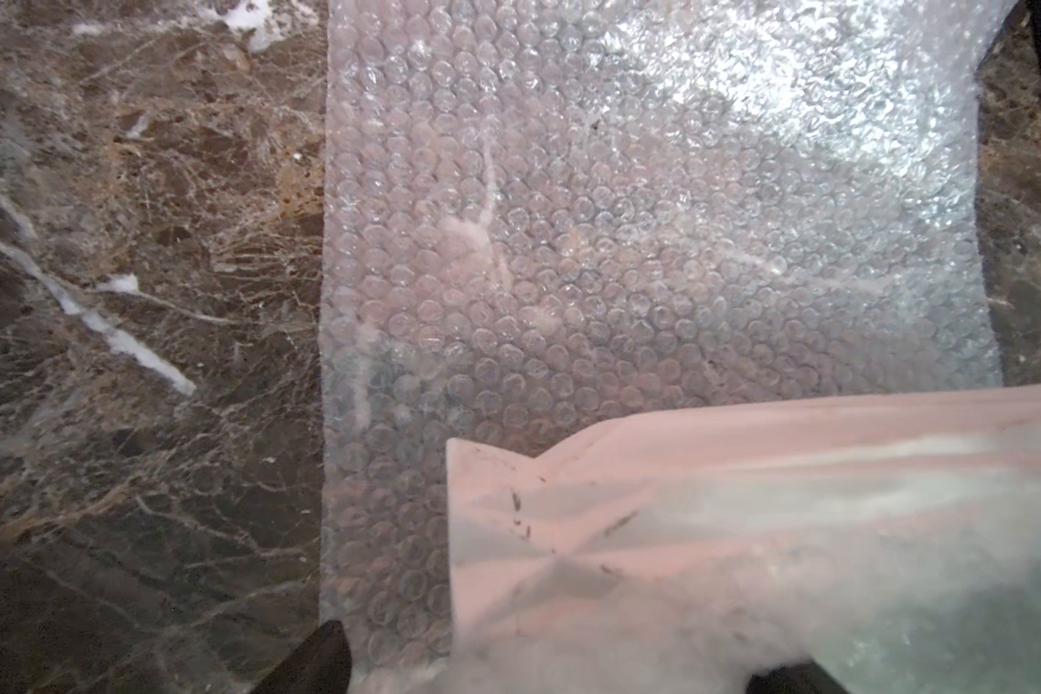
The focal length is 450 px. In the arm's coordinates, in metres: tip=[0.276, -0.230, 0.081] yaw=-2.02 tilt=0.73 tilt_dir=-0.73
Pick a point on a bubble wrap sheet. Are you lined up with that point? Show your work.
Bubble wrap sheet: at (650, 204)
Spot straight below the gripper: (498, 586)
Gap right in the image: about 0.062 m
Gap up in the image: about 0.144 m
Image right, in the arm's axes = (cos(yaw), sin(yaw)) = (cos(-2.02), sin(-2.02)) = (-0.434, -0.901)
Image up, in the arm's axes = (-sin(yaw), cos(yaw)) = (0.901, -0.434)
Move = gap right * image right + gap up * image up = 0.062 * (-0.434, -0.901) + 0.144 * (0.901, -0.434) = (0.103, -0.118) m
New position = tip + move = (0.276, -0.230) + (0.103, -0.118) = (0.379, -0.348) m
Distance to move = sqrt(0.103^2 + (-0.118)^2) = 0.157 m
Lined up (within 0.02 m)? 0.157 >= 0.02, so no
